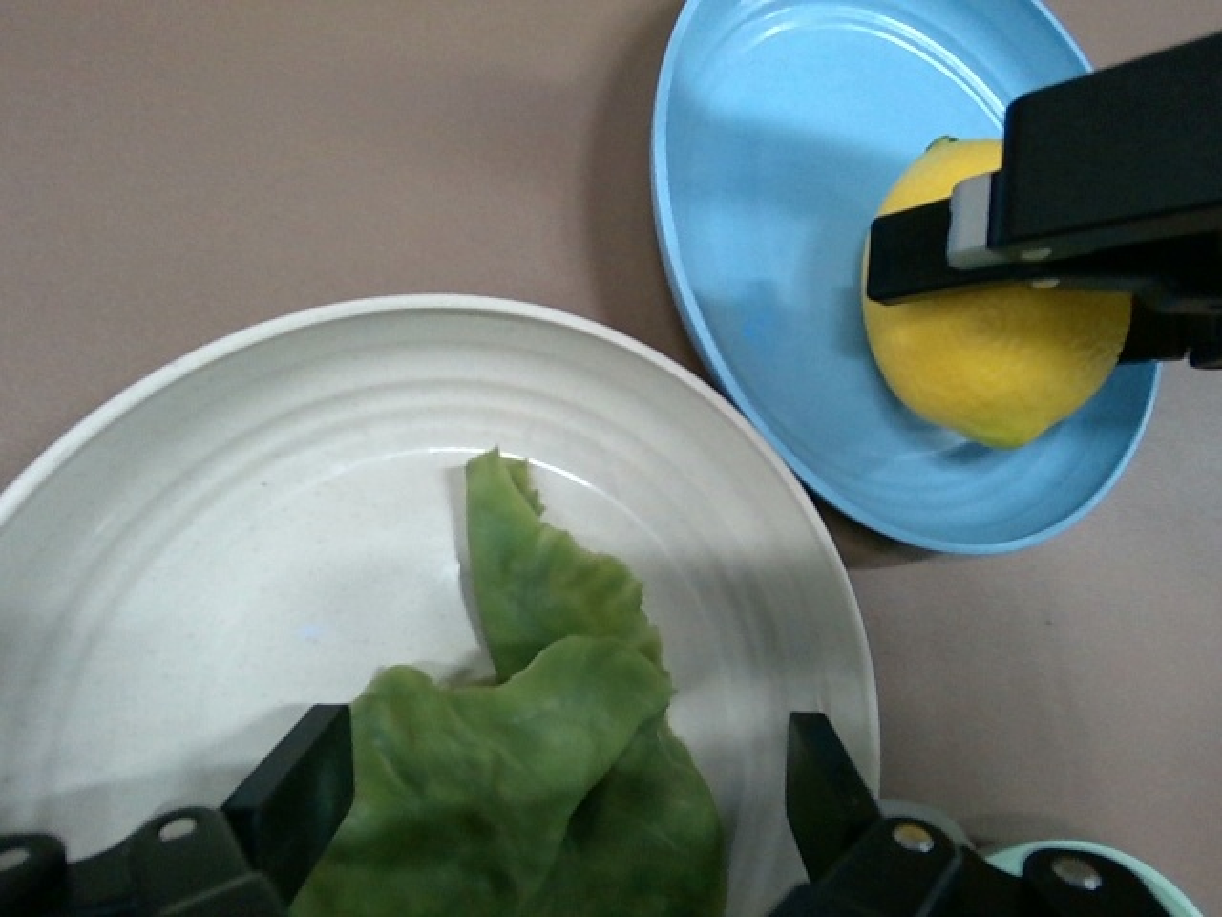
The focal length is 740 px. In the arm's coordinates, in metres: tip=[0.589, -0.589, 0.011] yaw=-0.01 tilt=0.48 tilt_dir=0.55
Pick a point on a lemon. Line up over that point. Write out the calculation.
Lemon: at (995, 363)
Where the gripper would land: (570, 746)
Offset right in the picture ~ 0.098 m
Offset up in the picture ~ 0.088 m
Picture right, in the arm's axes = (cos(yaw), sin(yaw)) = (cos(-0.01), sin(-0.01)) = (1.000, -0.010)
Picture up, in the arm's axes = (-sin(yaw), cos(yaw)) = (0.010, 1.000)
Move = offset right * picture right + offset up * picture up = 0.098 * (1.000, -0.010) + 0.088 * (0.010, 1.000) = (0.099, 0.087) m
New position = tip + move = (0.589, -0.589) + (0.099, 0.087) = (0.688, -0.502) m
Length of the move = sqrt(0.099**2 + 0.087**2) = 0.132 m
Lined up before moving (within 0.02 m)? 0.132 >= 0.02, so no
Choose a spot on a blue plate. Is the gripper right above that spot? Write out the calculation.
Blue plate: at (795, 106)
Where the gripper would land: (570, 746)
Offset right in the picture ~ 0.076 m
Offset up in the picture ~ 0.180 m
Picture right, in the arm's axes = (cos(yaw), sin(yaw)) = (cos(-0.01), sin(-0.01)) = (1.000, -0.010)
Picture up, in the arm's axes = (-sin(yaw), cos(yaw)) = (0.010, 1.000)
Move = offset right * picture right + offset up * picture up = 0.076 * (1.000, -0.010) + 0.180 * (0.010, 1.000) = (0.078, 0.179) m
New position = tip + move = (0.589, -0.589) + (0.078, 0.179) = (0.667, -0.410) m
Length of the move = sqrt(0.078**2 + 0.179**2) = 0.195 m
Lined up (within 0.02 m)? 0.195 >= 0.02, so no
